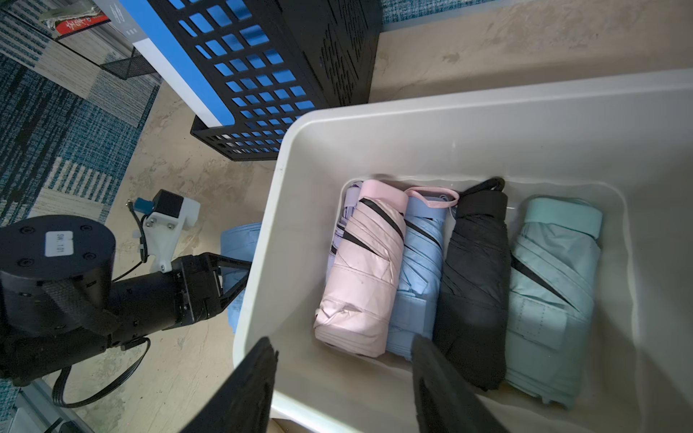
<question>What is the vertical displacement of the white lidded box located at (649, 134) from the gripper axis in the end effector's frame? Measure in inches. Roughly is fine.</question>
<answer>I can't see the white lidded box here.</answer>
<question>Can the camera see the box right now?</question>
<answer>Yes</answer>
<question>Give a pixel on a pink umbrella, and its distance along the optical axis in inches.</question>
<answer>(363, 270), 9 in</answer>
